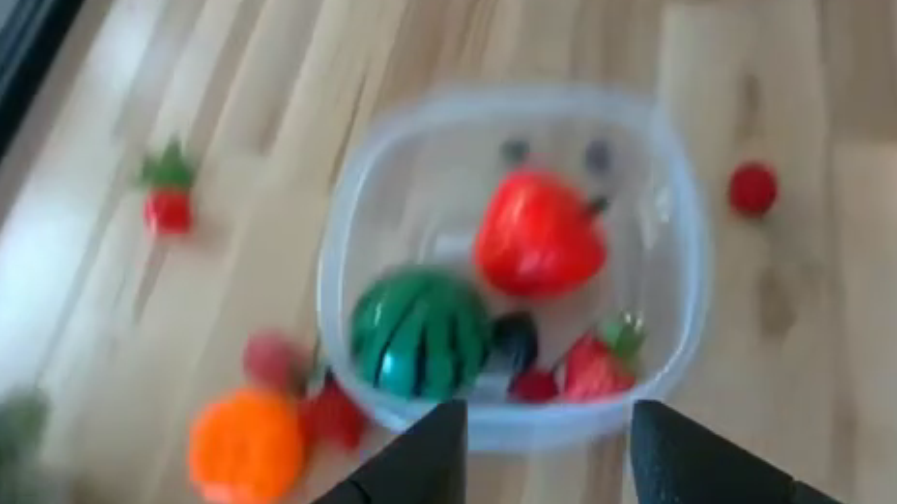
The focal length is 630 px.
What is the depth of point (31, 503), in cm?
28.3
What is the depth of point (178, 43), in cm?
41.6
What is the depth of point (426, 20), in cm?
39.4
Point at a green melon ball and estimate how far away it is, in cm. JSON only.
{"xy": [418, 333], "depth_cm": 24.7}
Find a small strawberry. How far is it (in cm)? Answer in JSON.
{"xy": [600, 364], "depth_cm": 27.0}
